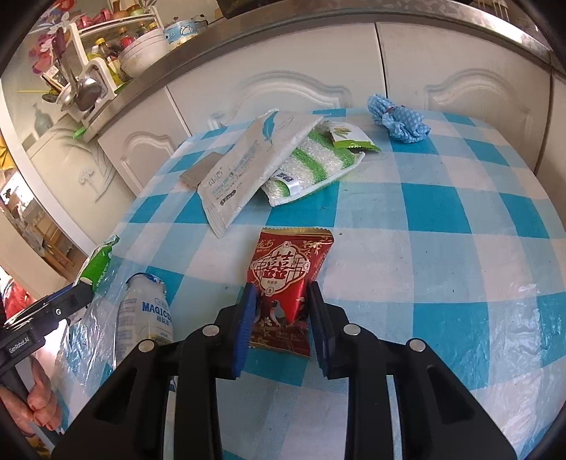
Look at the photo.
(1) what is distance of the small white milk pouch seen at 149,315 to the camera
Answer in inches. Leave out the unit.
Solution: 4.2
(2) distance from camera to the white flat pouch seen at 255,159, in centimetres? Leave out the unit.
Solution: 19.3
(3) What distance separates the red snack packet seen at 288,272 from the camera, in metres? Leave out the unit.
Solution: 0.118
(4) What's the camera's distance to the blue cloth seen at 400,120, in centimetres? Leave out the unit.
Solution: 20.3
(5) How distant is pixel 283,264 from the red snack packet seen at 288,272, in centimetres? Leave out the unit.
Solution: 0.7
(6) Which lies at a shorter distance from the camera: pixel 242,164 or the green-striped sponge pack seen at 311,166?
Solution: green-striped sponge pack seen at 311,166
